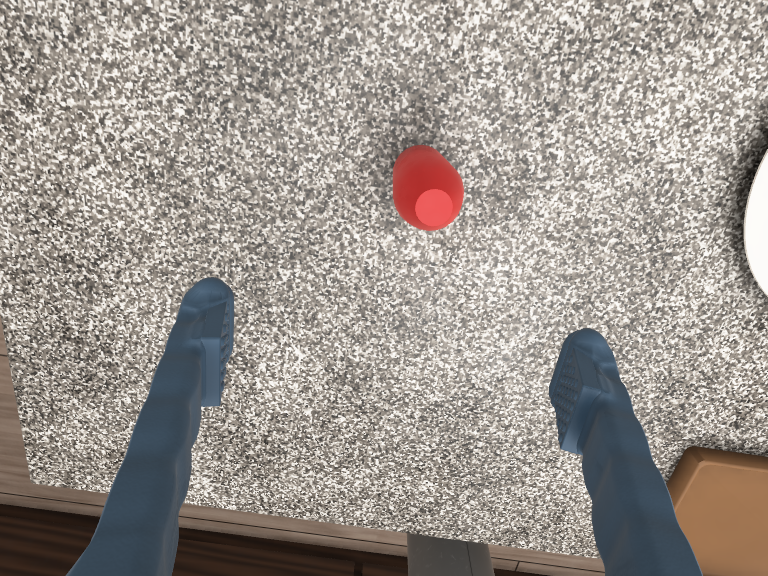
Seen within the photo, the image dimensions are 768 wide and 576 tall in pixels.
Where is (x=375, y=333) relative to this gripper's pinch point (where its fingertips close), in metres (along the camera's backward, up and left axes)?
(-0.239, -0.022, 0.013)

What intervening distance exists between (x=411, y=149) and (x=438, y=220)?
0.11 meters

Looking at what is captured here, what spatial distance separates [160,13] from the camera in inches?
12.57

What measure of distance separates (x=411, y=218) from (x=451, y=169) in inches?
1.56

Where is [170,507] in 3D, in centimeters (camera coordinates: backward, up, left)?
(-8.3, -4.1, 4.0)

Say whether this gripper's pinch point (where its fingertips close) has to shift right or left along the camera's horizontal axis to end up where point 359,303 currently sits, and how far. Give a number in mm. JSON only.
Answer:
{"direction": "left", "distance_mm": 27}

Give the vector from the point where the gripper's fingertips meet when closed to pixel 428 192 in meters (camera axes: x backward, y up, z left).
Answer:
(-0.060, 0.070, -0.018)

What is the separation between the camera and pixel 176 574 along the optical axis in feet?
4.53

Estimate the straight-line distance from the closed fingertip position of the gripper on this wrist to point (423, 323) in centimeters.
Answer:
23.6

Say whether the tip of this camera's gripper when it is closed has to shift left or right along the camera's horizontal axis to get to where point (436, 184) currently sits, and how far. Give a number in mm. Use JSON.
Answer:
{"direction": "right", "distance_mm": 23}

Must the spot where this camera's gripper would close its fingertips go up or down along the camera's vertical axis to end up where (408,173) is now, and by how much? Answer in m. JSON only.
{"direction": "up", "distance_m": 0.086}

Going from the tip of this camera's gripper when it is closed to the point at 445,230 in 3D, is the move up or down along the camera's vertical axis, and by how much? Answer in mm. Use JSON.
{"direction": "up", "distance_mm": 68}

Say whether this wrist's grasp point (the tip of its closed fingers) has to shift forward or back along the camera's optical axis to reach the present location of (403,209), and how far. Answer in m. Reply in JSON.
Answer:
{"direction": "forward", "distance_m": 0.080}

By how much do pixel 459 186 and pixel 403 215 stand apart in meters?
0.04

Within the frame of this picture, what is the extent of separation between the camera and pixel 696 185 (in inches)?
14.11

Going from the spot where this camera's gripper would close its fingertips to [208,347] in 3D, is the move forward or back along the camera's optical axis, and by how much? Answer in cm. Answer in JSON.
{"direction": "back", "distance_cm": 4.2}

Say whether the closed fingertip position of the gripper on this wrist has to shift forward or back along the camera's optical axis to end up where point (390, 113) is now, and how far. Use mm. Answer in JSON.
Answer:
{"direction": "forward", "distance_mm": 166}

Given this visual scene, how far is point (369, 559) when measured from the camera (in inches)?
61.18

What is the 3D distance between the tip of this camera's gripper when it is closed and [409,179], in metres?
0.11

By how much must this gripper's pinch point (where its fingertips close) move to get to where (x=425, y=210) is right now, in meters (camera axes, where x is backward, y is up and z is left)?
(-0.063, 0.061, -0.017)
